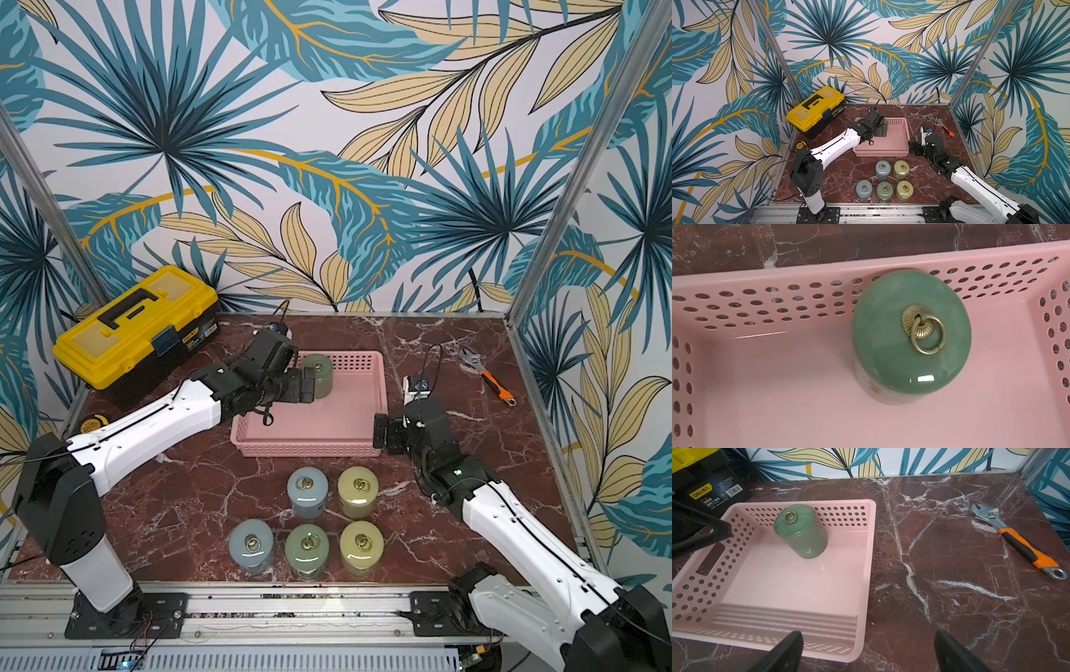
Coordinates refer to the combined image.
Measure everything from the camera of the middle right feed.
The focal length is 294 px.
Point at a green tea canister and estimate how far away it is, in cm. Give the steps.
Location: (911, 335)
Opposite edges: (906, 270), (916, 399)
Apparent size = sqrt((916 - 906)^2 + (399 - 270)^2) = 129 px
True size: about 8.1 cm
Distance = focal length * true size / apparent size = 294 * 8.1 / 129 = 18.5 cm
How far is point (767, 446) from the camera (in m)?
0.24
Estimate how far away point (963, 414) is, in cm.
27.0
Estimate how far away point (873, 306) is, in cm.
18.7
